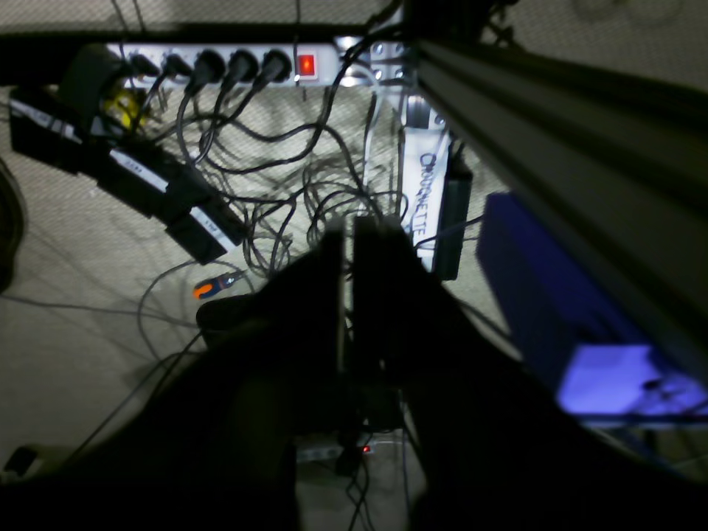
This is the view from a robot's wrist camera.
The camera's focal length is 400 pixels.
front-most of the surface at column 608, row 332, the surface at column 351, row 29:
the surface at column 608, row 332
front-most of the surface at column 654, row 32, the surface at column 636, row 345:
the surface at column 636, row 345
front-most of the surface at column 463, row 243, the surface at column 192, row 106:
the surface at column 192, row 106
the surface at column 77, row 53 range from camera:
58.6 centimeters
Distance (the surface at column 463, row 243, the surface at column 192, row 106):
54.8 centimeters
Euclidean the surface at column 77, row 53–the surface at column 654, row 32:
91.7 centimeters
